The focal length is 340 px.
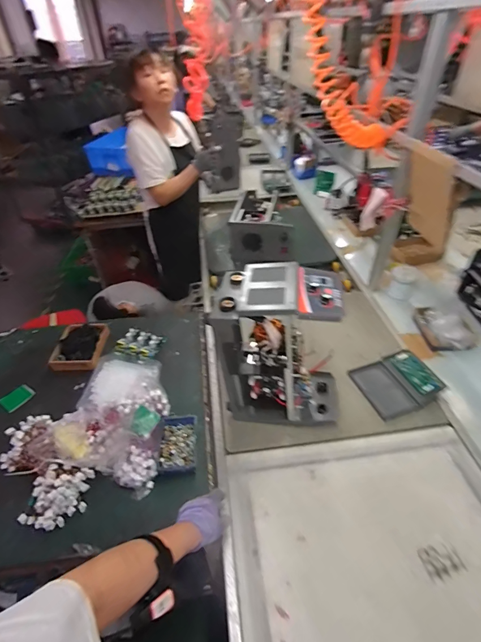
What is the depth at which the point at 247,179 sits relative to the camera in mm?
2292

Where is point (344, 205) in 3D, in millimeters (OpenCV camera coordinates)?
(569, -634, 1873)

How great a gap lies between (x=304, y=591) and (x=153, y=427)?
47.1 cm

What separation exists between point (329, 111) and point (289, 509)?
3.527 ft

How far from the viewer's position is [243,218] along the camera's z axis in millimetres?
1510

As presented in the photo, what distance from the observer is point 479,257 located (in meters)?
1.202

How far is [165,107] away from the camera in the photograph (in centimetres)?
139.1

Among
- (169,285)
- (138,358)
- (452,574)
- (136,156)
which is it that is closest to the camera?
(452,574)

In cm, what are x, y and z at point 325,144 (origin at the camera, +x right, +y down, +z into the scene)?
(60.6, -126.2, 244.9)

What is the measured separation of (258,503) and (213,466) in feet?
0.460

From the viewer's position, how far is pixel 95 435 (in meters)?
0.846

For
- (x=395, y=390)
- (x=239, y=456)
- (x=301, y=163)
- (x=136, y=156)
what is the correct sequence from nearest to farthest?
(x=239, y=456)
(x=395, y=390)
(x=136, y=156)
(x=301, y=163)

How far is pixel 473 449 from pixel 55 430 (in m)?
1.036

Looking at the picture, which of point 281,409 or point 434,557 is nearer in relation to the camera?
point 434,557

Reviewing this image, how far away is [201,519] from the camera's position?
2.005 ft

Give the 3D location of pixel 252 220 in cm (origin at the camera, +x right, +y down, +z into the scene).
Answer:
(5.3, -43.5, 148.0)

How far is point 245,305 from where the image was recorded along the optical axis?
2.275ft

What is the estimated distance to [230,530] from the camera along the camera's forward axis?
0.715m

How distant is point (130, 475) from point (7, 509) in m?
0.303

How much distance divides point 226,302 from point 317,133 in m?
2.261

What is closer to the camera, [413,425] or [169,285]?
[413,425]

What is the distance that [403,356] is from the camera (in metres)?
1.035

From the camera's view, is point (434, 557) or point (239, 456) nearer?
point (434, 557)
